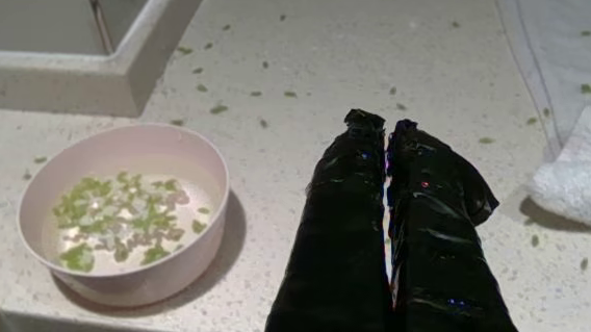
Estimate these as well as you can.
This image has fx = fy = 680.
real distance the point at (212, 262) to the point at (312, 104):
0.158 m
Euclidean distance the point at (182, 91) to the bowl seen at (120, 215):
0.143 m
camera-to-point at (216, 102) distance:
0.516 m
